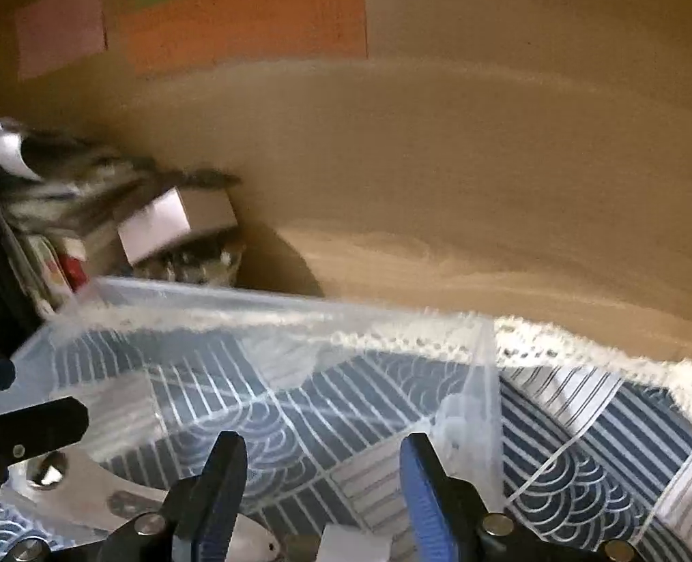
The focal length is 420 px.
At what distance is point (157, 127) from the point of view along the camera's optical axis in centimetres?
33.6

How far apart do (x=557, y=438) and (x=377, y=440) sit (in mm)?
115

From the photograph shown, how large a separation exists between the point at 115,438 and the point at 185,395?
5.7cm

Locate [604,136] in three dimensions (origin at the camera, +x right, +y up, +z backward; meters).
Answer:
(0.178, 0.107, -0.242)

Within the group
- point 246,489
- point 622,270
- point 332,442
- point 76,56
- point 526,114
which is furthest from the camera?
point 76,56

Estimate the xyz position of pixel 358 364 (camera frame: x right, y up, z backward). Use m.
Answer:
(0.009, -0.057, -0.286)

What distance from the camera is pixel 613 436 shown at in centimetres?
22.3

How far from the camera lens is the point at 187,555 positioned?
0.061m

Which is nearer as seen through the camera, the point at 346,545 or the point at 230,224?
the point at 346,545

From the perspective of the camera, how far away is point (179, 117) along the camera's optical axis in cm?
32.7

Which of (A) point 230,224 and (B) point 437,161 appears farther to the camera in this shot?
(A) point 230,224

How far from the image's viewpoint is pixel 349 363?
0.940ft

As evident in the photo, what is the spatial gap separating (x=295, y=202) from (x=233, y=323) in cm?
11.4

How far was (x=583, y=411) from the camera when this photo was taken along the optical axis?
0.242 meters

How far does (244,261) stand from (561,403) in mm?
293

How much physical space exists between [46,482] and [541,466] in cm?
27.6

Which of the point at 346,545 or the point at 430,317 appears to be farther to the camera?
the point at 430,317

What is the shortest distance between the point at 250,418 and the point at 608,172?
11.75 inches

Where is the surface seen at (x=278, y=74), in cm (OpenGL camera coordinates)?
(-4.8, 15.8, -28.9)

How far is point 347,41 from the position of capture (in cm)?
26.4

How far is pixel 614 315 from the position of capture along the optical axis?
0.989ft

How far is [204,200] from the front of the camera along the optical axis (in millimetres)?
319

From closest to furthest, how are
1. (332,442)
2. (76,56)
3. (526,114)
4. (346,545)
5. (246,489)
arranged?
(346,545) < (246,489) < (332,442) < (526,114) < (76,56)
